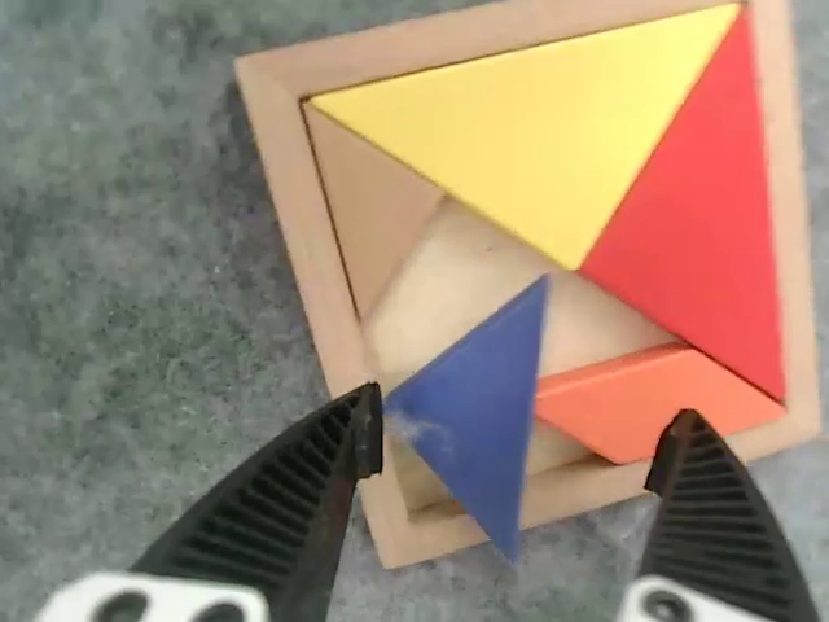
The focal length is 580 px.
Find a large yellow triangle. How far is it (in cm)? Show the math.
Position in the image: (539, 135)
Endpoints: (524, 50), (572, 269)
Apparent span = √((572 - 524)² + (269 - 50)²) = 224 px
Real span ≈ 4.8 cm
Depth = focal length × real span / apparent span = 580 × 4.8 / 224 = 12.4 cm
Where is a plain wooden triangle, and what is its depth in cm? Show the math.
Position in the image: (381, 204)
Endpoints: (331, 212), (433, 185)
Apparent span = √((433 - 331)² + (212 - 185)²) = 106 px
Real span ≈ 2.2 cm
Depth = focal length × real span / apparent span = 580 × 2.2 / 106 = 12.0 cm
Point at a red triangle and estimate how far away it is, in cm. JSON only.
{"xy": [683, 252], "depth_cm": 13.8}
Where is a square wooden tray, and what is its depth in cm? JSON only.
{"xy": [416, 524], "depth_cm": 14.3}
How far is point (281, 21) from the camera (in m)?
0.123
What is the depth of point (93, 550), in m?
0.138
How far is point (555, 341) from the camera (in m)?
0.145
